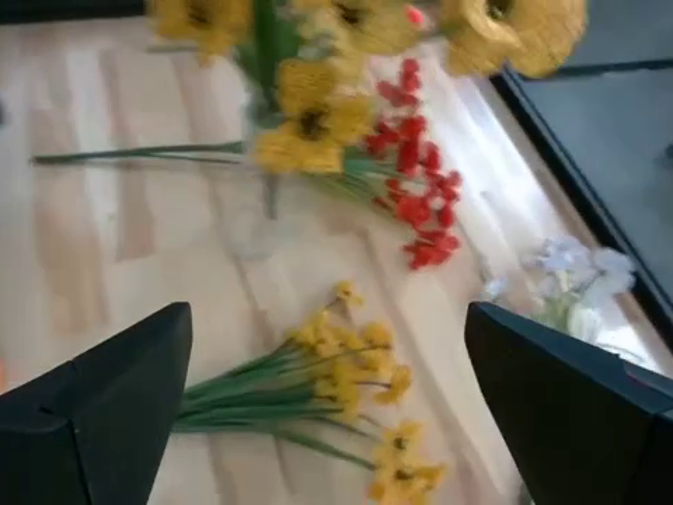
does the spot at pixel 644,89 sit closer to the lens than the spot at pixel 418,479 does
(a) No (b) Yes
(a)
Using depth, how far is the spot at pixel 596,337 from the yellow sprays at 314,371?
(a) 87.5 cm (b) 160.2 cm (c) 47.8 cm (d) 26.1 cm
(d)
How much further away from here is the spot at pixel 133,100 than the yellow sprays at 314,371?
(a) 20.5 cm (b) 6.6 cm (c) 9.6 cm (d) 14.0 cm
(c)
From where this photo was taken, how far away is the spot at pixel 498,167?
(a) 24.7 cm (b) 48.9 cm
(b)
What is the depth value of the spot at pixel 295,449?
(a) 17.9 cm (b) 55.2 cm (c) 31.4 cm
(c)
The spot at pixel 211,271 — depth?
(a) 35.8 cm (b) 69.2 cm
(a)
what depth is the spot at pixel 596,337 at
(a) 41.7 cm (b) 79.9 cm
(a)
